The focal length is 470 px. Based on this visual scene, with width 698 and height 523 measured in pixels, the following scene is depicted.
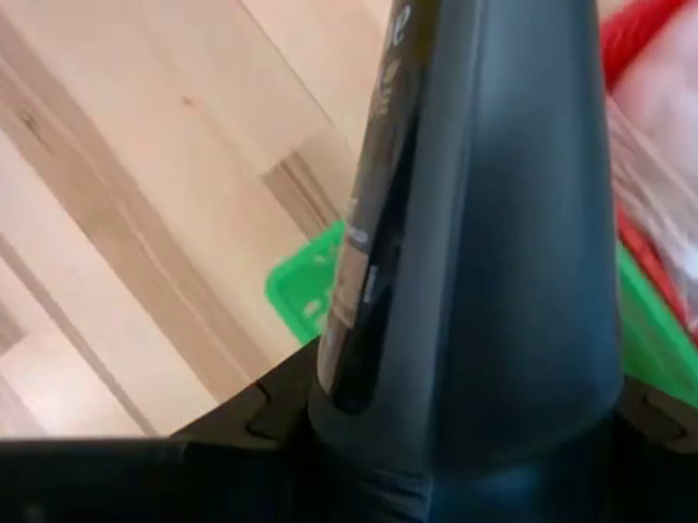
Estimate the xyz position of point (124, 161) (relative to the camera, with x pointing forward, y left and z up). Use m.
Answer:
(0.242, 0.110, 0.049)

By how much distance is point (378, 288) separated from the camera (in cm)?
6.1

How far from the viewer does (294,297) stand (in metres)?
0.179

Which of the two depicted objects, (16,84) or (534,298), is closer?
(534,298)

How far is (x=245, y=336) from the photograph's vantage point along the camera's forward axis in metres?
0.242

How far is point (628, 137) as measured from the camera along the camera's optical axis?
155 millimetres

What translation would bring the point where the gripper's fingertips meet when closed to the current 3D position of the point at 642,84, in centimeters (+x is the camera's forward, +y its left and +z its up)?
(4.6, -8.1, 8.0)

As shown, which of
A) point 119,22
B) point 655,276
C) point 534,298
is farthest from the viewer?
point 119,22

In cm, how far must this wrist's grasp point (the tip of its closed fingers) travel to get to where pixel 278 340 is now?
14.5

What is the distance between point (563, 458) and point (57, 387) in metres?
0.276

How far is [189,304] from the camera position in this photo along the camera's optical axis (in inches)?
9.65

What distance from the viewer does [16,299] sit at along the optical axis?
26.0 centimetres

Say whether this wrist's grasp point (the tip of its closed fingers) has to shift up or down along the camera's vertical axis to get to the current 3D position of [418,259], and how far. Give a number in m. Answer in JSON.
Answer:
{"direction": "up", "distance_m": 0.019}

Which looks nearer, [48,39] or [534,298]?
[534,298]

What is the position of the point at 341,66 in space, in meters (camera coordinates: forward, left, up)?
(0.219, 0.003, 0.090)

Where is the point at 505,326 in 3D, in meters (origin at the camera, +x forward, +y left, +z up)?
(0.056, -0.019, -0.008)

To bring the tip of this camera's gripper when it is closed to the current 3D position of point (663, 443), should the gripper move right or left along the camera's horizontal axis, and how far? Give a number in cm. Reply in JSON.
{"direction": "right", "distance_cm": 1.9}

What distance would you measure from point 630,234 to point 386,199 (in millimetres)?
138

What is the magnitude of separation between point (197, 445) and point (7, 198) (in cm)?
27.1

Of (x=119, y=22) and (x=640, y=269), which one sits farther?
(x=119, y=22)

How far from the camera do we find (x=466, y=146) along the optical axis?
0.056 meters

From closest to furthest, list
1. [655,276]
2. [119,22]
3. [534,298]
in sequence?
[534,298], [655,276], [119,22]

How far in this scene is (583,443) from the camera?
0.060 meters

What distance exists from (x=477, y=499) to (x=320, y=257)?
0.409ft

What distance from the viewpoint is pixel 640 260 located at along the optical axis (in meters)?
0.158

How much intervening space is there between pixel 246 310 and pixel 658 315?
0.180 m

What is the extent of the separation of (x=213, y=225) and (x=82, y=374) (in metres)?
0.108
